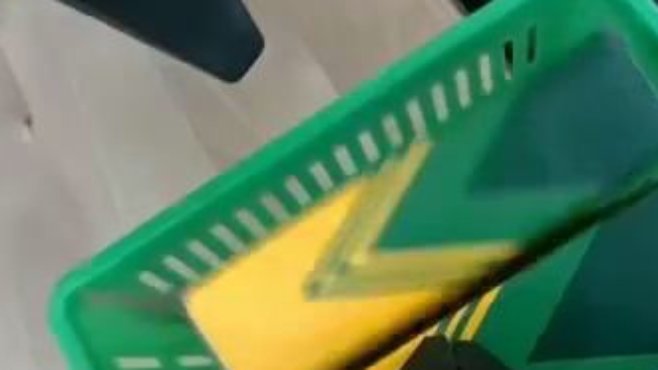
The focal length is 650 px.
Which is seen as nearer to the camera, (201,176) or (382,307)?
(382,307)

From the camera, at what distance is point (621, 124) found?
0.349 feet

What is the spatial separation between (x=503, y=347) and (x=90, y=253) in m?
0.151

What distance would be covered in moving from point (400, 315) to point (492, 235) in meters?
0.020

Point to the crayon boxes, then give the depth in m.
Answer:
(336,267), 0.110 m

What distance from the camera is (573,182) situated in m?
0.106

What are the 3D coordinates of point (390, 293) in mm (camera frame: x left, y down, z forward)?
(-10, 18, 107)

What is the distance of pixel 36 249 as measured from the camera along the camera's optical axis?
0.213m

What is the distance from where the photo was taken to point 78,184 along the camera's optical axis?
21.8 centimetres

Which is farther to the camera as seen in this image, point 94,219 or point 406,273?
point 94,219

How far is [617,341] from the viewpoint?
9.6cm

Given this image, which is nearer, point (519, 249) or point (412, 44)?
point (519, 249)

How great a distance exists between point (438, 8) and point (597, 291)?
0.456 ft

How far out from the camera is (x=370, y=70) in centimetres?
21.2

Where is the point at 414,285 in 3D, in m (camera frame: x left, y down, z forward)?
(-0.014, 0.017, 0.107)

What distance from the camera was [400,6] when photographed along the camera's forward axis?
0.218 m

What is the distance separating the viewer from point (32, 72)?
0.772 feet
